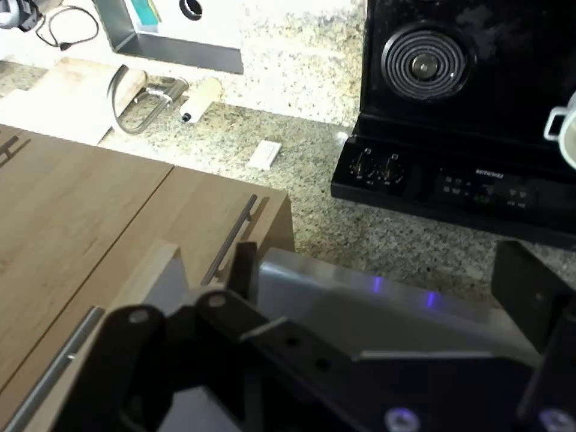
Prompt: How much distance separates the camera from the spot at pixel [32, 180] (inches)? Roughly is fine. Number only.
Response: 35

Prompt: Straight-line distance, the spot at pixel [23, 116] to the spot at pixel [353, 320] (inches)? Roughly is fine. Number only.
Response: 56

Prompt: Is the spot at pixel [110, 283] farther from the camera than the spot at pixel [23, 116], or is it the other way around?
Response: spot at pixel [23, 116]

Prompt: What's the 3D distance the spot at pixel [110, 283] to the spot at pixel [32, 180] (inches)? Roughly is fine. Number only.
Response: 13

